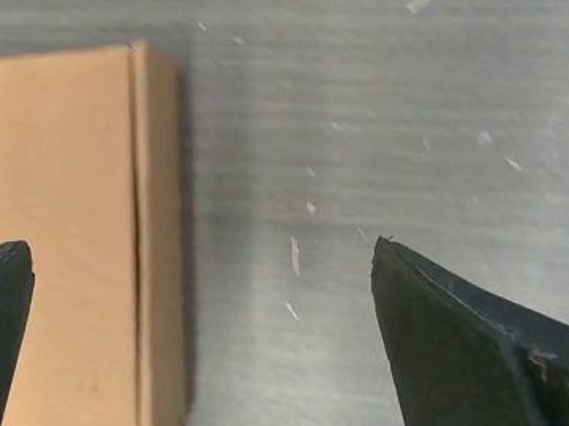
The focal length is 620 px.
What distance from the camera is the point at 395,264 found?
0.14m

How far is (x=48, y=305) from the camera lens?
0.843 ft

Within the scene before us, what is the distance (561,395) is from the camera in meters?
0.08

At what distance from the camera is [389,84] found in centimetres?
30.4

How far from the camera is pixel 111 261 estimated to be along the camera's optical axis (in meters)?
0.25

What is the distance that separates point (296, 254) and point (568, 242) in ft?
0.40

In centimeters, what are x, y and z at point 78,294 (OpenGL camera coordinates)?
(-8.7, -3.5, -25.6)

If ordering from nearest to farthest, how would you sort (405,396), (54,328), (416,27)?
(405,396)
(54,328)
(416,27)

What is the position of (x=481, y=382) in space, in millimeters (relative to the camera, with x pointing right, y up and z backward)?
(29, -25, -97)

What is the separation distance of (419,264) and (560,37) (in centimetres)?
21.4

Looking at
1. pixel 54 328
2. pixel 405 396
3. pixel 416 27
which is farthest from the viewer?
pixel 416 27

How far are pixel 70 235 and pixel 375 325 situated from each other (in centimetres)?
14.9

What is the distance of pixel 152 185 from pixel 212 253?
0.06 meters

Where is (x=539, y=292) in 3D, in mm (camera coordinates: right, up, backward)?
(115, -36, -300)

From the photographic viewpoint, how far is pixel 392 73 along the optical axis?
0.30 meters

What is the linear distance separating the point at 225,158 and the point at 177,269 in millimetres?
60

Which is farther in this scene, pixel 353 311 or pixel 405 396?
pixel 353 311

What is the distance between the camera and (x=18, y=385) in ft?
0.85

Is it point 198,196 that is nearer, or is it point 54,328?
point 54,328

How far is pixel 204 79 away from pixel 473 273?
0.16 metres

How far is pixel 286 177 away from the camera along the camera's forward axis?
30.9cm

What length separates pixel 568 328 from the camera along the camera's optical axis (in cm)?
9.7

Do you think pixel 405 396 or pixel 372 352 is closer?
pixel 405 396
